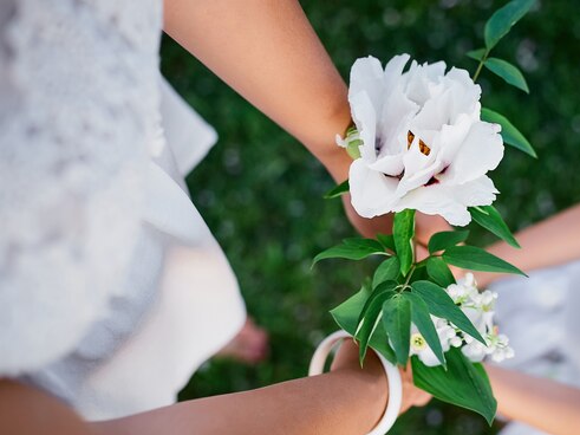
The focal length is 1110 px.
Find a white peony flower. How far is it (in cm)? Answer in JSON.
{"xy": [419, 141], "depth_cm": 71.6}
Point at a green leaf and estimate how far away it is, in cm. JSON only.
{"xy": [457, 383], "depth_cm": 79.3}
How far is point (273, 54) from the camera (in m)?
0.77
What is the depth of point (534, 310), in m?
1.18
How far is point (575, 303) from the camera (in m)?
1.17
